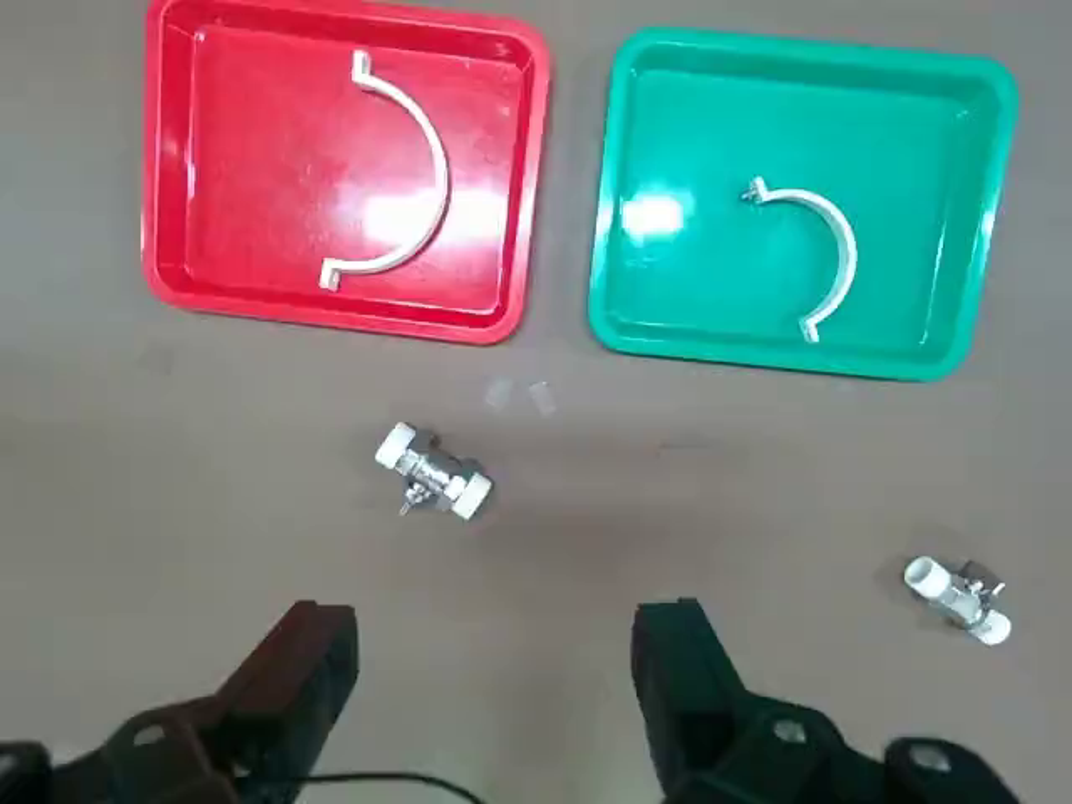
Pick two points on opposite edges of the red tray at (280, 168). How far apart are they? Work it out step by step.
Physical size ≈ 32.7 cm
Opposite edges: (145, 140), (534, 186)
Apparent size = √((534 − 145)² + (186 − 140)²) = 392 px
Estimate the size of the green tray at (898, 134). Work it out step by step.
Physical size ≈ 32.6 cm
Opposite edges: (601, 185), (991, 223)
Apparent size = √((991 − 601)² + (223 − 185)²) = 392 px
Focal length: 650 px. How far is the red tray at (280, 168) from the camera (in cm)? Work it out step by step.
Distance from the camera = focal length × physical size / apparent size = 650 × 32.7 / 392 = 54.2 cm
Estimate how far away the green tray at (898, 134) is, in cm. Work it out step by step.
Distance from the camera = focal length × physical size / apparent size = 650 × 32.6 / 392 = 54.1 cm
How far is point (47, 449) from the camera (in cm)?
60.8
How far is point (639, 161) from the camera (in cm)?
55.8
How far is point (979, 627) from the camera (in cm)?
59.3
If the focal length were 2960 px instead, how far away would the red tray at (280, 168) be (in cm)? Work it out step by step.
Distance from the camera = focal length × physical size / apparent size = 2960 × 32.7 / 392 = 246.9 cm
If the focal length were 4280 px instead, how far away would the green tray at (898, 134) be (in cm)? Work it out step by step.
Distance from the camera = focal length × physical size / apparent size = 4280 × 32.6 / 392 = 355.9 cm
